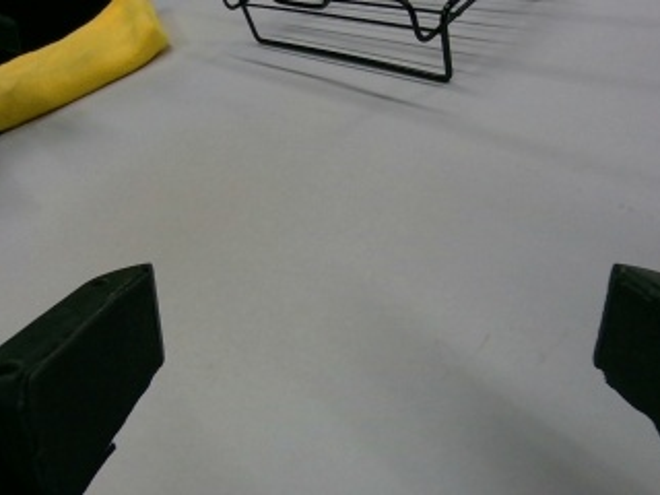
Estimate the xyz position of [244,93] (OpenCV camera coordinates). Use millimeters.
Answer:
(-63, -113, 330)

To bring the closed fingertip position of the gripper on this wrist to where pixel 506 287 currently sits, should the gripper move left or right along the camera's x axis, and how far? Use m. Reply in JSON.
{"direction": "right", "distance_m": 0.055}

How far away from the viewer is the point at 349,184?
22.9 centimetres

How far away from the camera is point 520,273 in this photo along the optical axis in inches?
6.60

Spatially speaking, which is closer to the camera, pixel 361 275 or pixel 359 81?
pixel 361 275

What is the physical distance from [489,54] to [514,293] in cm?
17.7

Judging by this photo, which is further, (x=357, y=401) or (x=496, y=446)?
(x=357, y=401)

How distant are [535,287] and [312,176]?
12.8 centimetres

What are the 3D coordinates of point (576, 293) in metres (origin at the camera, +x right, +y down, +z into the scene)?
(0.087, 0.016, 0.156)

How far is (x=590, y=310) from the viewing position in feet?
0.494

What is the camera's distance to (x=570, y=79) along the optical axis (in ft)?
0.772

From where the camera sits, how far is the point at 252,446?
15.3 centimetres

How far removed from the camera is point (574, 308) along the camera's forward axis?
0.152 meters

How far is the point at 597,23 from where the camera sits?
0.859 feet

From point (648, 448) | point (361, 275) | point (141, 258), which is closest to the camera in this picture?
point (648, 448)

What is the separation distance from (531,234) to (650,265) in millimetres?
41

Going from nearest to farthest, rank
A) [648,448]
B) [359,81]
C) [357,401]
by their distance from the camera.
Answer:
[648,448] → [357,401] → [359,81]

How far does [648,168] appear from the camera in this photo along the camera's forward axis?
7.19 inches

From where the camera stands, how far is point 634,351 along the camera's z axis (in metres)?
0.078

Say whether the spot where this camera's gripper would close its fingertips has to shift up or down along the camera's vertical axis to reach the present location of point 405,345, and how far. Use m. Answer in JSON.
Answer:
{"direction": "down", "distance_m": 0.029}

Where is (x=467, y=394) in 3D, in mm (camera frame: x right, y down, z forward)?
(44, 48, 144)

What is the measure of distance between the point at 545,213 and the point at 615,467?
9.7cm

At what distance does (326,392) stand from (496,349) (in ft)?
0.198

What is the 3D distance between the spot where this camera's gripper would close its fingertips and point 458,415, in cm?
6.3

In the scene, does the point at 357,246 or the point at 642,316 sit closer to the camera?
the point at 642,316

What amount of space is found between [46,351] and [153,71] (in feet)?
1.350

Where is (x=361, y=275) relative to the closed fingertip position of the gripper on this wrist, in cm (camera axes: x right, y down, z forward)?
(0.3, 0.5, 7.6)
